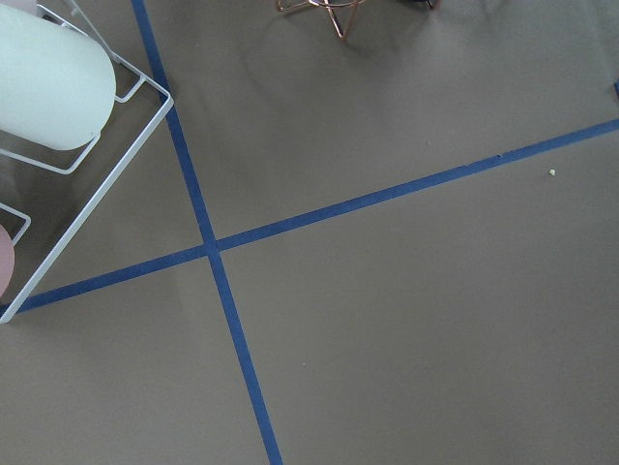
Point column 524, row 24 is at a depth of 16.4in.
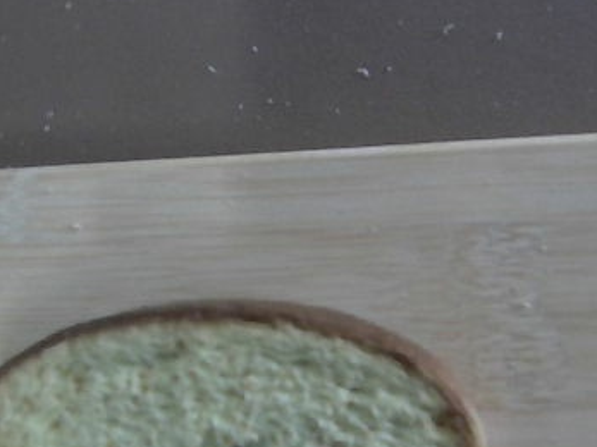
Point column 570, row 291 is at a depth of 6.2in.
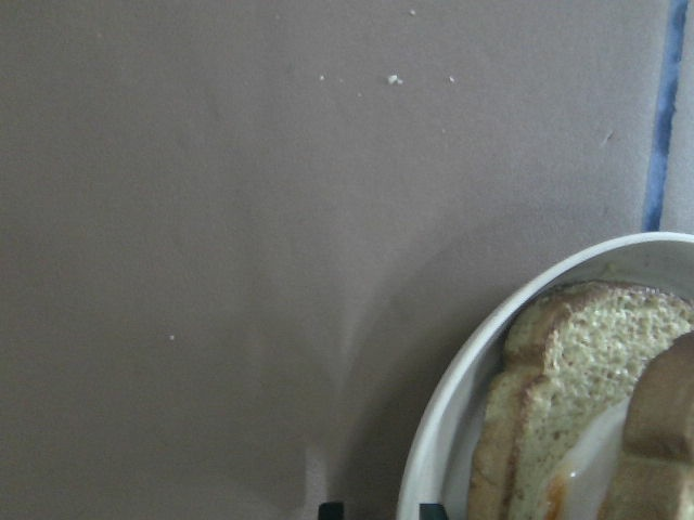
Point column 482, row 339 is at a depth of 6.4in.
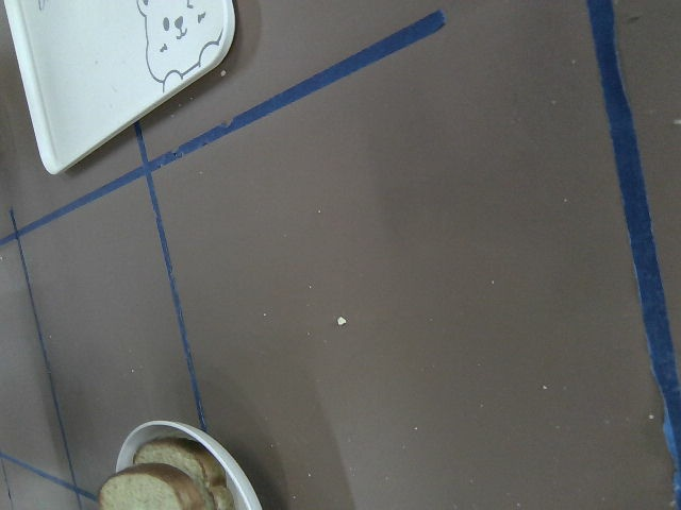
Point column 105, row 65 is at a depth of 19.2in.
